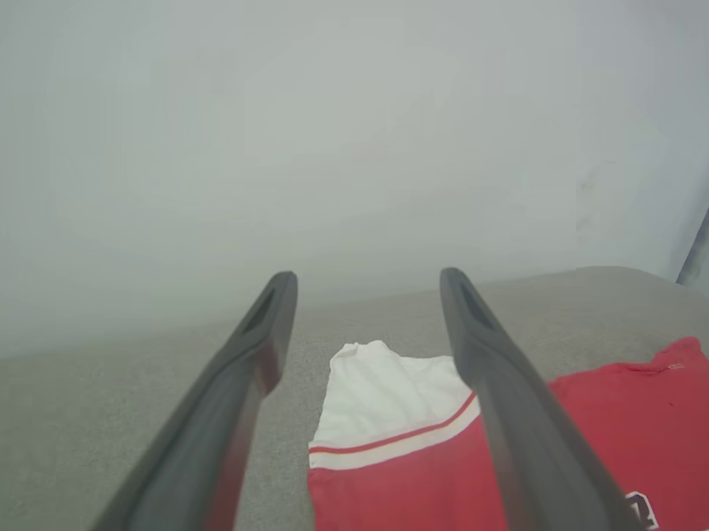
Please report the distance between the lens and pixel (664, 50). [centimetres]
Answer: 63.7 cm
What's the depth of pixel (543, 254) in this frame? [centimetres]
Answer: 76.7 cm
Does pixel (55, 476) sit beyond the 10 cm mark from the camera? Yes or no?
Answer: yes
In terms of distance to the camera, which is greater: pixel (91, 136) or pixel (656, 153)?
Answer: pixel (656, 153)
